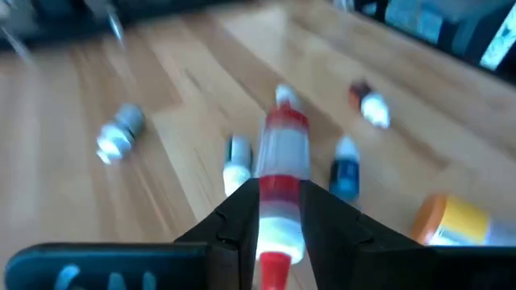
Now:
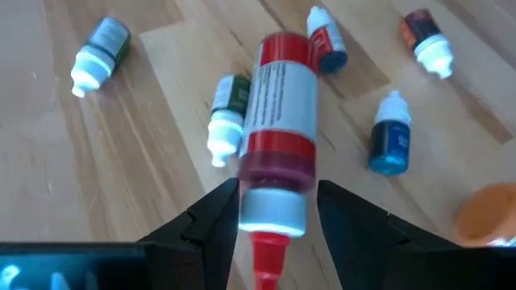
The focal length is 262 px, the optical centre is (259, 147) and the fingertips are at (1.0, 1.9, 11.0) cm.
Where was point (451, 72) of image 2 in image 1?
[389, 120]
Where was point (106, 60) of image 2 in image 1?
[129, 138]
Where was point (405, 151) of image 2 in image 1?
[356, 181]
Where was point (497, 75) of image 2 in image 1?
[428, 120]
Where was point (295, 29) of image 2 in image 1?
[268, 101]
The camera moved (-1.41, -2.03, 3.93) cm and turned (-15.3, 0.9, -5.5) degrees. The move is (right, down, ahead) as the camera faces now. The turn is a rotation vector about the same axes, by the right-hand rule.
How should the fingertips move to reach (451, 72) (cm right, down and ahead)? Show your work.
In image 1: (389, 120)
Lens distortion: small
Without the rotation = (389, 120) rotated by (15.3, -0.9, 5.5) degrees = (397, 60)
Parallax in x = 397 − 451 = -54 px
Pixels from centre = 397 − 259 = 138 px
Depth = (focal length × move right − pixels from centre × move ahead) / parallax = (262 × (-1.41) − 138 × 3.93) / (-54) = (-369.42 − 542.34) / (-54) = -911.76 / (-54) = 16.9 cm
Right of the camera = (x − centre x) × depth / focal length = (451 − 259) × 16.9 / 262 = 12.4 cm
Down from the camera = (y − centre y) × depth / focal length = (72 − 147) × 16.9 / 262 = -4.8 cm
From the fingertips = (right, down, depth) − fingertips = (12.4, -4.8, 16.9) − (1.0, 1.9, 11.0) = (11.4, -6.7, 5.9) cm
Between the fingers? no
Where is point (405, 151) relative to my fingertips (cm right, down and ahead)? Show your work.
In image 1: (356, 181)
Lens distortion: small
Without the rotation = (356, 181) rotated by (15.3, -0.9, 5.5) degrees = (351, 120)
Parallax in x = 351 − 405 = -54 px
Pixels from centre = 351 − 259 = 92 px
Depth = (focal length × move right − pixels from centre × move ahead) / parallax = (262 × (-1.41) − 92 × 3.93) / (-54) = (-369.42 − 361.56) / (-54) = -730.98 / (-54) = 13.5 cm
Right of the camera = (x − centre x) × depth / focal length = (405 − 259) × 13.5 / 262 = 7.5 cm
Down from the camera = (y − centre y) × depth / focal length = (151 − 147) × 13.5 / 262 = 0.2 cm
From the fingertips = (right, down, depth) − fingertips = (7.5, 0.2, 13.5) − (1.0, 1.9, 11.0) = (6.5, -1.7, 2.5) cm
Between the fingers? no
